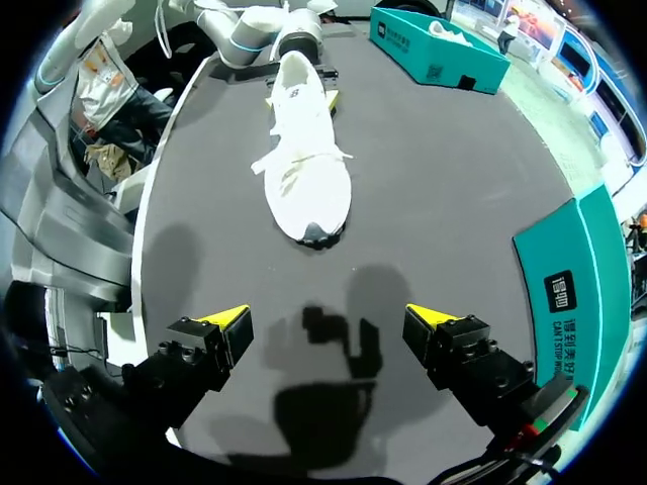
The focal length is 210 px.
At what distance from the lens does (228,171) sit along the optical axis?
1.028 feet

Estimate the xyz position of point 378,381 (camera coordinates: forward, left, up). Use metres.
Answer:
(0.198, -0.058, -0.171)

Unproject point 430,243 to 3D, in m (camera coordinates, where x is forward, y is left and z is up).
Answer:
(0.252, -0.130, -0.013)

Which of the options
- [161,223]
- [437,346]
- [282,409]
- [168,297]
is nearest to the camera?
[437,346]

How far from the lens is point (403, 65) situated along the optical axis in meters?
0.407

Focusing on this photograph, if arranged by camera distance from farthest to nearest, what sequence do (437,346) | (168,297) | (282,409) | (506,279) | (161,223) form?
(161,223) → (168,297) → (506,279) → (282,409) → (437,346)

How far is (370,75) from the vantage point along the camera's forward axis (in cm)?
40.0

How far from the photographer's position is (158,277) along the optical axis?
0.844ft

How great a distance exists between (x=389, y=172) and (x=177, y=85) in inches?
103.76

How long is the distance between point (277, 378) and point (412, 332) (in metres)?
0.191

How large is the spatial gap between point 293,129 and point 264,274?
176mm

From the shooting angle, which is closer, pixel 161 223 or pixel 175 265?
pixel 175 265

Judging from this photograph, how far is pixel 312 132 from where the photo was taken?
8.92 inches

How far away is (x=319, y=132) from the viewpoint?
23.0cm

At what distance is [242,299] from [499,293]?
346mm

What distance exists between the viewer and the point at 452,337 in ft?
0.208

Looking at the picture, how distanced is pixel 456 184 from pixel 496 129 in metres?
0.249

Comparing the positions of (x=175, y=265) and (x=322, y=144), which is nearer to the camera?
(x=322, y=144)

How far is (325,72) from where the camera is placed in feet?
1.003

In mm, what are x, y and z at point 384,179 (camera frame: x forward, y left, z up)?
(289, -80, 75)

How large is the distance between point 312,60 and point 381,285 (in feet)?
1.299

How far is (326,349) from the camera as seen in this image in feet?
0.711

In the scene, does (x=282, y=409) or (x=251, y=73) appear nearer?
(x=282, y=409)
